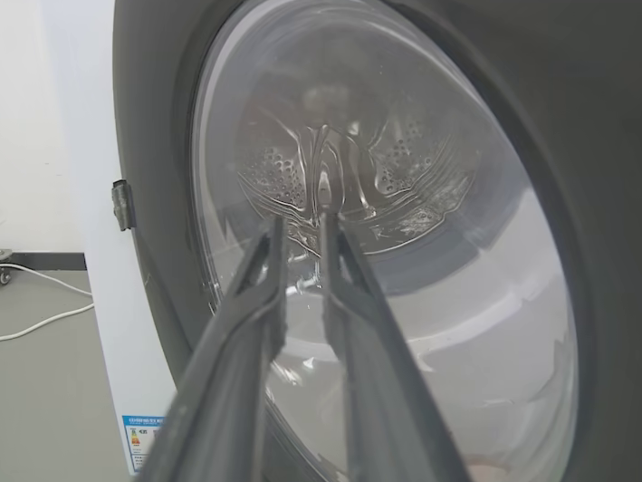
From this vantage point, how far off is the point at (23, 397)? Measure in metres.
Approximately 0.790 m.

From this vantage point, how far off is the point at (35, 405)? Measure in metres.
Approximately 0.777 m.

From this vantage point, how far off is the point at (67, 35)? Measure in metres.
Approximately 0.365 m.

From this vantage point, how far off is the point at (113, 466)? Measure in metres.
Approximately 0.681 m.

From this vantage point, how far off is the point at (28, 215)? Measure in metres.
Approximately 1.077 m.

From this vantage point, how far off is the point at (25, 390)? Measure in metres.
Approximately 0.805 m.

